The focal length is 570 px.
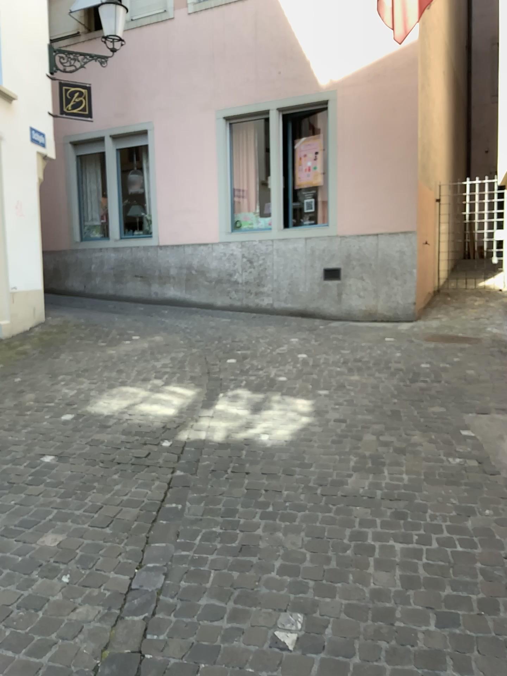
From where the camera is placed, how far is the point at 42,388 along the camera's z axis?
495cm

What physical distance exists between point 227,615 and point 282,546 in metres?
0.48

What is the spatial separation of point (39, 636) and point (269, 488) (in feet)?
4.50

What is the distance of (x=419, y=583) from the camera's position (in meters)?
2.19

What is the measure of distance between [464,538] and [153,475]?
1.69 m

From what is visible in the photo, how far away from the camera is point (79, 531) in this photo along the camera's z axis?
266cm

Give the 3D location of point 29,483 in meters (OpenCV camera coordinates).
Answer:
(-1.25, 0.82, 3.14)

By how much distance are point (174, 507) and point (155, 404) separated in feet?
5.66

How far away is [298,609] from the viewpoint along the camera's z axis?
208 centimetres

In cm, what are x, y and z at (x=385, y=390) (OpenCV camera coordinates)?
(109, 45, 471)

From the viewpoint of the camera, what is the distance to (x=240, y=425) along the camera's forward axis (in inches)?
160

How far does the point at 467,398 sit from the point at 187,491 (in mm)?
2502

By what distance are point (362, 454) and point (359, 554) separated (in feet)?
3.57

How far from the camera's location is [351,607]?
208cm

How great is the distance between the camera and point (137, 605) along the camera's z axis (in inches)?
84.8

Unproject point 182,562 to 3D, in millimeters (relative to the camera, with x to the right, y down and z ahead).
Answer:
(-307, 962, 2412)

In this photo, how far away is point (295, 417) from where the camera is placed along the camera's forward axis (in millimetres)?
4172

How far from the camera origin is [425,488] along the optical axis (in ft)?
9.71
